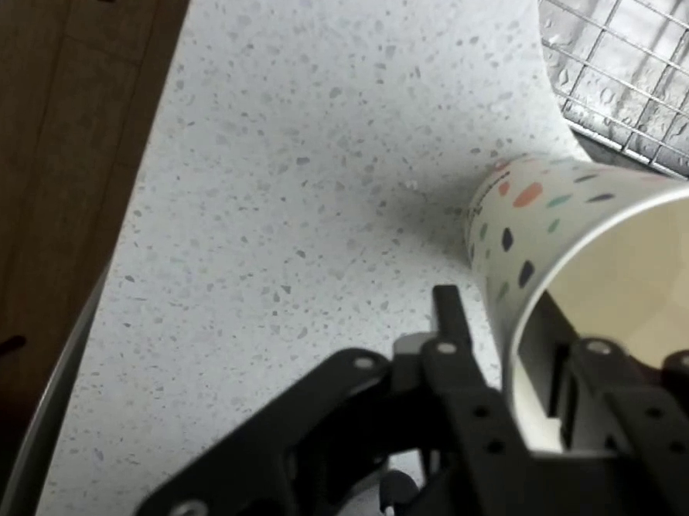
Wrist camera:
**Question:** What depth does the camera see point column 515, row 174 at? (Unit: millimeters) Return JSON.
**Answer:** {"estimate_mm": 200}

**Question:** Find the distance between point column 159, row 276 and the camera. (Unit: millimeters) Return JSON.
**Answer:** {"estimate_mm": 239}

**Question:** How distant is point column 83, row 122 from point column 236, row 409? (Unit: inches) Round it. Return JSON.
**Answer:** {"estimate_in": 42}

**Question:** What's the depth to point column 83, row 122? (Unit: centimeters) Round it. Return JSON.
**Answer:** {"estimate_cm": 115}

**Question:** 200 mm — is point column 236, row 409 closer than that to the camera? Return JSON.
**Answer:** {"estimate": false}

